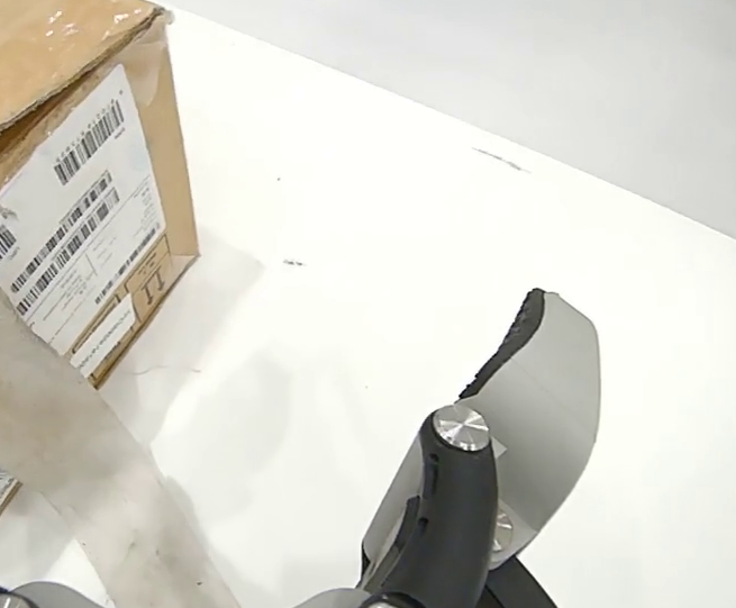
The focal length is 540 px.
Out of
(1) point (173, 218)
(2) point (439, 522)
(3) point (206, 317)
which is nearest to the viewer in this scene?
(2) point (439, 522)

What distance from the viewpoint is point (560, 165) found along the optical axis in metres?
0.36

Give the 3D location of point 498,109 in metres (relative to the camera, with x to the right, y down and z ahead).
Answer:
(0.293, -0.446, 1.339)

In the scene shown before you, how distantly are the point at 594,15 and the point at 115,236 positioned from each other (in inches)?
65.84

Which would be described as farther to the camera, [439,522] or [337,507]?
[337,507]

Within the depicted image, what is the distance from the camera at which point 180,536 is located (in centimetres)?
23.7

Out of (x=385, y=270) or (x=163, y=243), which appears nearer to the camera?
(x=163, y=243)

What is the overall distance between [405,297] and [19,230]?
0.673 ft

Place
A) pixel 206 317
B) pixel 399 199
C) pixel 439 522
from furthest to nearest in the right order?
pixel 399 199 > pixel 206 317 > pixel 439 522

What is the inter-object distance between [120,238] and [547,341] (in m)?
0.17

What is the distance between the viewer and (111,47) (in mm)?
139

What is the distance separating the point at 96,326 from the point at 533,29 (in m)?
1.54

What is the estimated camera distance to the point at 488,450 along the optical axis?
8.7cm

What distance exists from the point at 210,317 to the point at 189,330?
14 mm

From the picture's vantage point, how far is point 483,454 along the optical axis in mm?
87

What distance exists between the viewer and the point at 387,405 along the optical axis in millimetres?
280

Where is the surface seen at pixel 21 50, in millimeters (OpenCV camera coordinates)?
(-97, -72, 131)

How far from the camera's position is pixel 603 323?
319 mm

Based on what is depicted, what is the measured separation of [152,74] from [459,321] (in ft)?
0.66

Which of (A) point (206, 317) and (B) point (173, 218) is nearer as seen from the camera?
(B) point (173, 218)

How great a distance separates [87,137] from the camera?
0.15 meters

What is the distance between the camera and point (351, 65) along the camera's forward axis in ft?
4.37

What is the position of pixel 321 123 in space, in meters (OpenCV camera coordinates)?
(-0.031, -0.114, 0.348)
